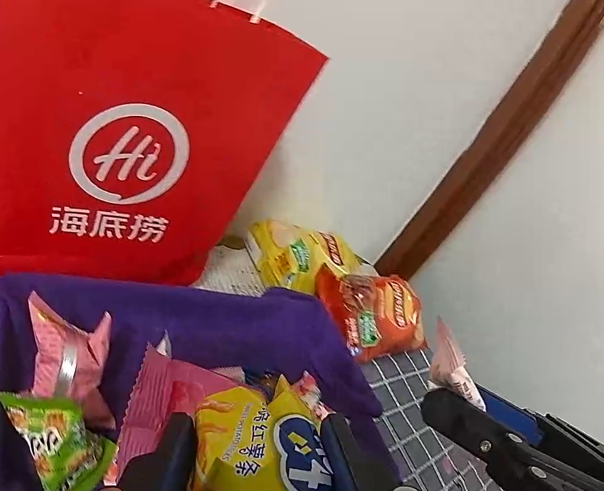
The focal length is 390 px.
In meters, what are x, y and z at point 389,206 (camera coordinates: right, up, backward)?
(0.155, 0.072, -0.675)

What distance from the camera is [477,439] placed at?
134mm

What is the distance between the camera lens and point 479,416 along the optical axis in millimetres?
142

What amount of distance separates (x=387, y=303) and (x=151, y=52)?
1.300ft

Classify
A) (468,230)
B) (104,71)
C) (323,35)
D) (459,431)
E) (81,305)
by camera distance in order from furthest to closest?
1. (468,230)
2. (323,35)
3. (81,305)
4. (104,71)
5. (459,431)

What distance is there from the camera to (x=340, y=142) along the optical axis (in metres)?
0.52

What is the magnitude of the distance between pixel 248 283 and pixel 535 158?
55.1 centimetres

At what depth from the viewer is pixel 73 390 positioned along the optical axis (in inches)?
7.85

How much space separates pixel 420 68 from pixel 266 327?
40.1cm

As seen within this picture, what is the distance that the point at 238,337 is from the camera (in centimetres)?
36.9

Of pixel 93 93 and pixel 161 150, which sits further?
pixel 161 150

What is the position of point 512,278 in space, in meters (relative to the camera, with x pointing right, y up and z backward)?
(0.379, -0.041, -0.620)

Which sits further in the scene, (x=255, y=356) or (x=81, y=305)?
(x=255, y=356)

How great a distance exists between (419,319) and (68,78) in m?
0.50

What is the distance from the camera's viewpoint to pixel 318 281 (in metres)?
0.47

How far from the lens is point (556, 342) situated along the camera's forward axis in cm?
54.3

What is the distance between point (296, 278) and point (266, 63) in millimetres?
267

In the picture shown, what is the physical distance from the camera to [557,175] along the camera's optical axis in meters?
0.56

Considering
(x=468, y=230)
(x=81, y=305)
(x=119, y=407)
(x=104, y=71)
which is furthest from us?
(x=468, y=230)

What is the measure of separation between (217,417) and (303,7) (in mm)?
392

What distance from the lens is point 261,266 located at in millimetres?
481

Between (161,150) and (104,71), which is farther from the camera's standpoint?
(161,150)

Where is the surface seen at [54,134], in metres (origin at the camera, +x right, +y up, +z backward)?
(-0.152, 0.080, -0.204)
